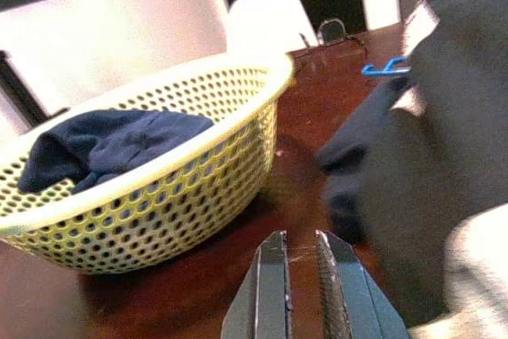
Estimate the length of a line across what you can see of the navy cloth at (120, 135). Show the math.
Real size: about 13.4 cm
Edges: (21, 177), (176, 112)
Size in pixels = sqrt((176 - 21)^2 + (177 - 112)^2) = 168 px
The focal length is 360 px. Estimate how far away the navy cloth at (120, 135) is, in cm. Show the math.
Depth = focal length * real size / size in pixels = 360 * 13.4 / 168 = 28.7 cm
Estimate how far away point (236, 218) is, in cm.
27.2
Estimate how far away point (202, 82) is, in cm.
37.8
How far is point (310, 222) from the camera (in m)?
0.24
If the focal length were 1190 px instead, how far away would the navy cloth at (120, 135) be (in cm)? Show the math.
Depth = focal length * real size / size in pixels = 1190 * 13.4 / 168 = 94.9 cm
